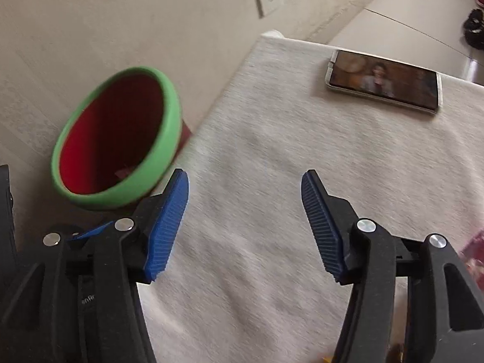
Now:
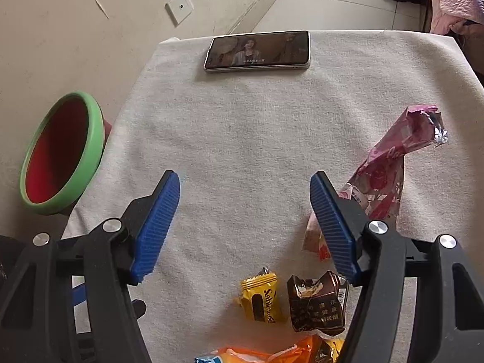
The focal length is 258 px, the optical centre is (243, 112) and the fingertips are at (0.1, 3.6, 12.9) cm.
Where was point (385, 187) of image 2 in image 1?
out of view
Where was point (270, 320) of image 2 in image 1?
out of view
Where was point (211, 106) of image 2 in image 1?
[332, 133]
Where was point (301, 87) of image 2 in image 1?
[430, 136]
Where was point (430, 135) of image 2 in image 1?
out of view
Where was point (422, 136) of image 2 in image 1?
out of view
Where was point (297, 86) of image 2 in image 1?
[426, 134]
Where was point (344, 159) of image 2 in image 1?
[459, 225]
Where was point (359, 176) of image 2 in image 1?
[470, 247]
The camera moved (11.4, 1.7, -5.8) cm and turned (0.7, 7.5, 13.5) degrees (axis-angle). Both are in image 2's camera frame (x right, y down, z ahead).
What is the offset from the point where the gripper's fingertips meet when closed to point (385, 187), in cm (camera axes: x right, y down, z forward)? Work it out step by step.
In image 1: out of view, so can't triangulate
Depth by eye ≈ 21.9 cm
Right of the camera ≈ 14.0 cm
Down from the camera ≈ 7.3 cm
Offset = (right, down, depth) - fingertips = (14.0, 7.3, 21.9) - (0.1, 3.6, 12.9) = (13.9, 3.7, 9.0) cm
Between the fingers? no
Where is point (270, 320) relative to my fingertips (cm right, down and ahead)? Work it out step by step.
In image 1: out of view, so can't triangulate
Depth by eye ≈ 17.6 cm
Right of the camera ≈ 2.4 cm
Down from the camera ≈ 18.8 cm
Offset = (right, down, depth) - fingertips = (2.4, 18.8, 17.6) - (0.1, 3.6, 12.9) = (2.3, 15.2, 4.7) cm
Between the fingers? no
